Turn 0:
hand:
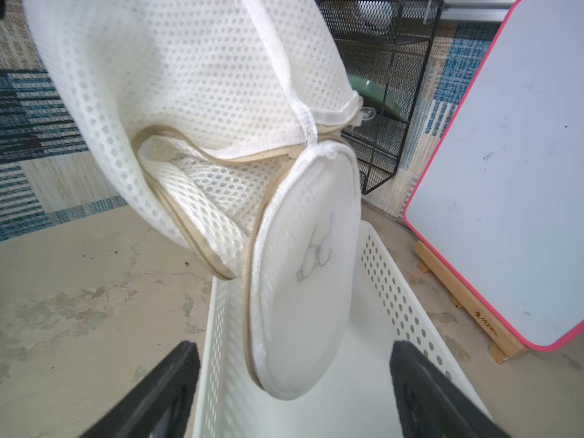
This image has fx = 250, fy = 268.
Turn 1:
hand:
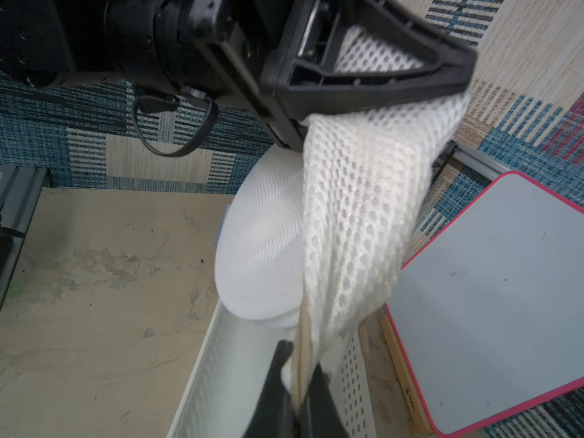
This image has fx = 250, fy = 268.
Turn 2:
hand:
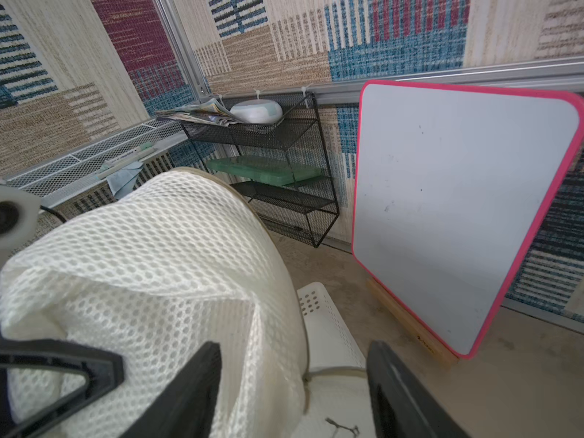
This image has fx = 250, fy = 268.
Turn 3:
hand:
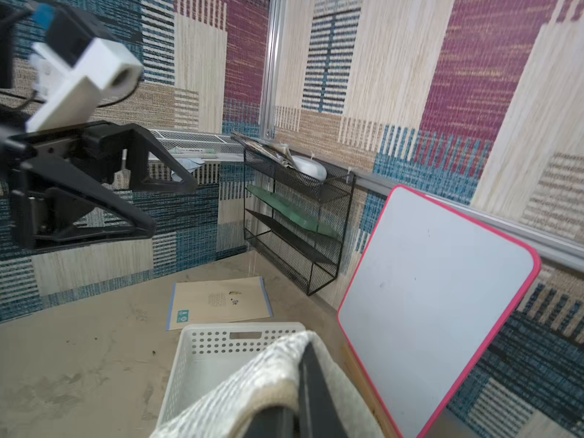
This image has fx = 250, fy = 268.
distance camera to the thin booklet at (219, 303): 68.6 centimeters.
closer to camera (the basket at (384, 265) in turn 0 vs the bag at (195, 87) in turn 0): The bag.
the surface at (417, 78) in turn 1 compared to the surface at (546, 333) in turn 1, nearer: The surface at (417, 78) in turn 1.
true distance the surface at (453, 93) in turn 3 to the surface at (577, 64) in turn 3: 15.2 centimeters.
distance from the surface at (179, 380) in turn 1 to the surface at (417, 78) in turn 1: 44.5 centimeters.
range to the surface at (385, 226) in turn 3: 52.6 centimeters.
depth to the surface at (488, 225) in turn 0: 35.0 centimeters.
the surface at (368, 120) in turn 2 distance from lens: 41.0 centimeters.
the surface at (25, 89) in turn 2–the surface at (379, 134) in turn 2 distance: 66.2 centimeters.
